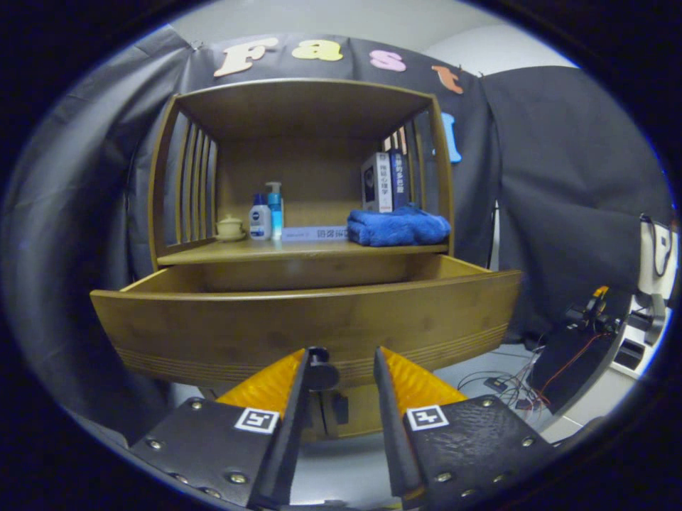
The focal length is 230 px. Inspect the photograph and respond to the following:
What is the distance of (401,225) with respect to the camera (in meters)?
0.38

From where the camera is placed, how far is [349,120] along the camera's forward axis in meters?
0.53

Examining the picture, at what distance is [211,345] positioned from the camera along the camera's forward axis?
19.3 centimetres

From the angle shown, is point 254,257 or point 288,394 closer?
point 288,394

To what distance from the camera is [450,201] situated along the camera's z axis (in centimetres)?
39.6

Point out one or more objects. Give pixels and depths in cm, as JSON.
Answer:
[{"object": "drawer", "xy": [310, 326], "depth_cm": 20.4}, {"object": "countertop", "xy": [303, 249], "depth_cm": 38.7}]

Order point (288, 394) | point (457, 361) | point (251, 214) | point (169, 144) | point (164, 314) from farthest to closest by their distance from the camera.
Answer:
point (251, 214) > point (169, 144) > point (457, 361) > point (164, 314) > point (288, 394)

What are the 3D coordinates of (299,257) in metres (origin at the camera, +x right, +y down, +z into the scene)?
(-0.064, 0.004, 0.355)

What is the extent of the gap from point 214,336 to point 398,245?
0.32m

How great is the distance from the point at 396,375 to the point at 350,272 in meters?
0.42

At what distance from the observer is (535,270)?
0.86 meters

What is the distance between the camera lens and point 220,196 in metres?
0.63

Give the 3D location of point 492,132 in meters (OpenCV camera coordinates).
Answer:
(0.812, -0.779, 0.880)

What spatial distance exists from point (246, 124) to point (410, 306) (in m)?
0.64

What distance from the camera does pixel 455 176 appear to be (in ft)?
3.01

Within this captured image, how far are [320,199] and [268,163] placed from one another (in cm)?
21.4

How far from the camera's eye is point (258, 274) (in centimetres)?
48.2

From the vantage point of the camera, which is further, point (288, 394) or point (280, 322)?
point (280, 322)
